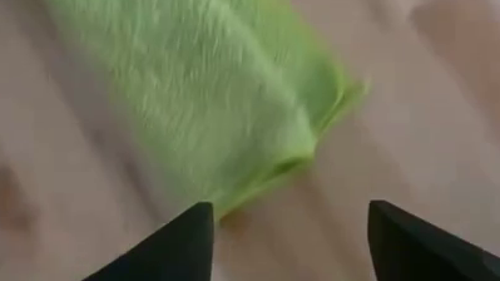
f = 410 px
Is the lime green microfiber towel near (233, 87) located on the left relative to the gripper in this image? Yes.
Tell me whether the jaws would still fall short of the lime green microfiber towel once pushed 6 cm along their axis. Yes.
